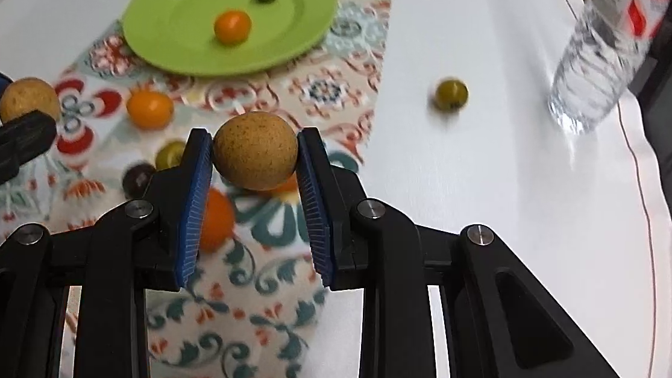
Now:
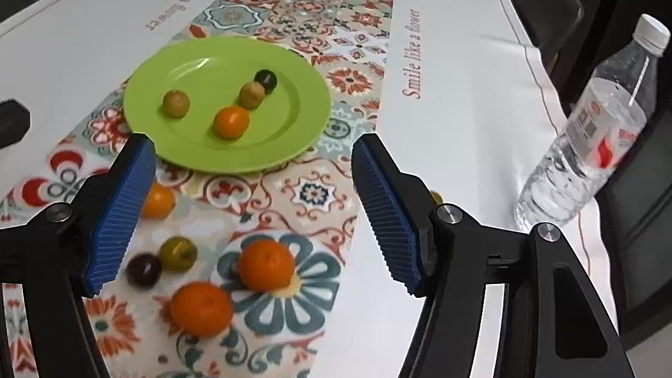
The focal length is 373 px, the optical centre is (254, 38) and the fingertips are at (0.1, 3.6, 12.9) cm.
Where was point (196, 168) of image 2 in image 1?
[197, 74]
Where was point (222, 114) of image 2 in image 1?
[222, 19]
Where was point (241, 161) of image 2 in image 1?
[244, 63]
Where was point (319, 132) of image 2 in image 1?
[324, 27]
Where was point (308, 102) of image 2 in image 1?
[313, 3]
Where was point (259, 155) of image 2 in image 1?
[262, 56]
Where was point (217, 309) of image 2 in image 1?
[218, 218]
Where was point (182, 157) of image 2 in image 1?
[183, 66]
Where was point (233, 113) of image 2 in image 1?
[233, 17]
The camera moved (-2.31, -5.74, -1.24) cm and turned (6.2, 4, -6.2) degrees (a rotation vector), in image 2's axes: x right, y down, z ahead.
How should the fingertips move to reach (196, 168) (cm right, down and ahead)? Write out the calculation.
Same point in image 1: (197, 74)
Lens distortion: too large to triangulate
Depth by eye ≈ 29.8 cm
Right of the camera ≈ -4.8 cm
Down from the camera ≈ 11.0 cm
From the fingertips = (right, down, depth) - fingertips = (-4.8, 11.0, 29.8) - (0.1, 3.6, 12.9) = (-4.9, 7.4, 16.9) cm
Between the fingers? no
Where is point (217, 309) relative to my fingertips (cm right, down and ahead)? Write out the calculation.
Same point in image 1: (218, 218)
Lens distortion: large, but it mostly cancels out here
Corrected for the turn = (218, 218) rotated by (-6.2, -4, 6.2) degrees = (165, 266)
Parallax in x = 165 - 217 = -52 px
Pixels from centre = 165 - 254 = -89 px
Depth = (focal length * move right - pixels from centre * move ahead) / parallax = (373 * (-2.31) - (-89) * (-1.24)) / (-52) = (-861.63 - 110.36) / (-52) = -971.99 / (-52) = 18.7 cm
Right of the camera ≈ -2.3 cm
Down from the camera ≈ 17.0 cm
From the fingertips = (right, down, depth) - fingertips = (-2.3, 17.0, 18.7) - (0.1, 3.6, 12.9) = (-2.4, 13.4, 5.8) cm
Between the fingers? no
